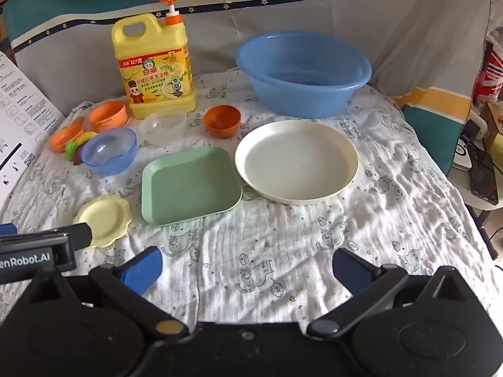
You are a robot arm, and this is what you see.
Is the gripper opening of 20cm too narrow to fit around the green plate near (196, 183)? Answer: no
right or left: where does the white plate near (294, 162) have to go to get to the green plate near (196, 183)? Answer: left
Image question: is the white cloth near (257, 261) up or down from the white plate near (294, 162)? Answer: down
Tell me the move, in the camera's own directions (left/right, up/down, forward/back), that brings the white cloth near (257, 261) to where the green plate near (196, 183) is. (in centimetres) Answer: left by 8.8cm; up by 9.2cm; forward by 9.4cm
